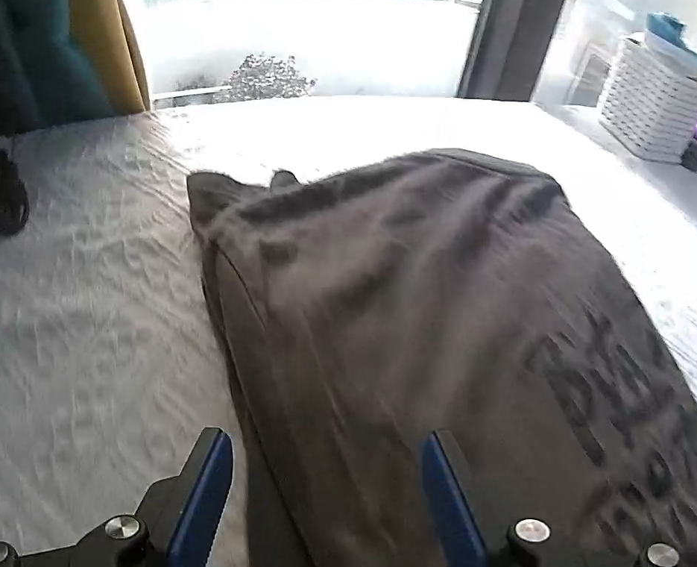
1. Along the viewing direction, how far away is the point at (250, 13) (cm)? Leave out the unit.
145.5
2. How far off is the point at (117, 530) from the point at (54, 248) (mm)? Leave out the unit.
206
